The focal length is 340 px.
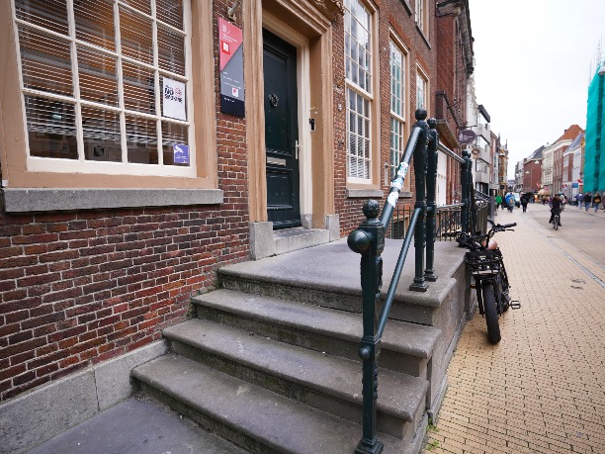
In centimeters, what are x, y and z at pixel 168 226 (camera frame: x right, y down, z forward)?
(-120, -1, 302)

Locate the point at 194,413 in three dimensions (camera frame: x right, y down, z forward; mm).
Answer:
(-741, 1276, 2315)

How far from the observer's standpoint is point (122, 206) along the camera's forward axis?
104 inches

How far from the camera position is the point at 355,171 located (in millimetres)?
6452

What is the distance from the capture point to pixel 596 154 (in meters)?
34.1

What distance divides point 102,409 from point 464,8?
20.0 meters

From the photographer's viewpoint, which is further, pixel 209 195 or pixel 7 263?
pixel 209 195

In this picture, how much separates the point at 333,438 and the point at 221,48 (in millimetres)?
3516

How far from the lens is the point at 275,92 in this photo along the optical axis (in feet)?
15.7

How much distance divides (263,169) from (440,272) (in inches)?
87.5

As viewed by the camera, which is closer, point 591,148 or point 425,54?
point 425,54

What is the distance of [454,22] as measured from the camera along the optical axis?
583 inches

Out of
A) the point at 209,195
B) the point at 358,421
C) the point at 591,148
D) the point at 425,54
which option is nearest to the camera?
the point at 358,421

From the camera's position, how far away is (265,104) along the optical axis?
456 centimetres

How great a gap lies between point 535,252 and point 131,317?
382 inches

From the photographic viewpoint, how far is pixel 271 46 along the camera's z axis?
466 centimetres

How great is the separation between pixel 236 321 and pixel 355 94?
4.96 m

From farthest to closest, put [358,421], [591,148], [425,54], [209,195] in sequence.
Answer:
[591,148] > [425,54] > [209,195] > [358,421]

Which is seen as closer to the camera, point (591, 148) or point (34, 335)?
point (34, 335)

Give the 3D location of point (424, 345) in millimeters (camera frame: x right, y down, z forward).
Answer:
(748, 727, 2104)

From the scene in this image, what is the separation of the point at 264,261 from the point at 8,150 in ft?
7.82

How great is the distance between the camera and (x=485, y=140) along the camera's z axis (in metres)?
36.3

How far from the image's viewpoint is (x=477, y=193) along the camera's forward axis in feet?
21.8
